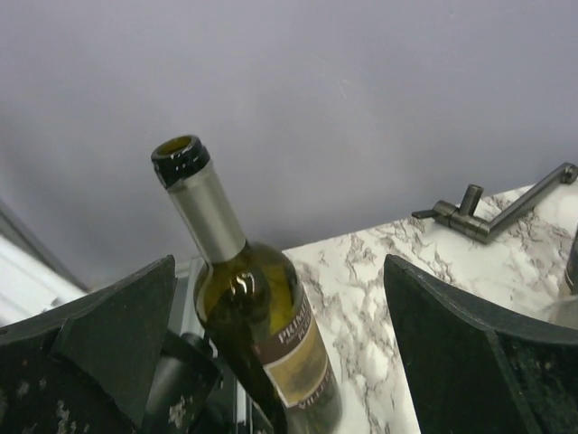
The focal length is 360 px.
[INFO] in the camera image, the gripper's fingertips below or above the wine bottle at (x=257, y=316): above
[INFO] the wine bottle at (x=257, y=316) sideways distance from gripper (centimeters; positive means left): +1.5
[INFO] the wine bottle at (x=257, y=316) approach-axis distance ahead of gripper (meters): 0.015
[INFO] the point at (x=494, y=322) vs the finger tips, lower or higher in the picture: lower
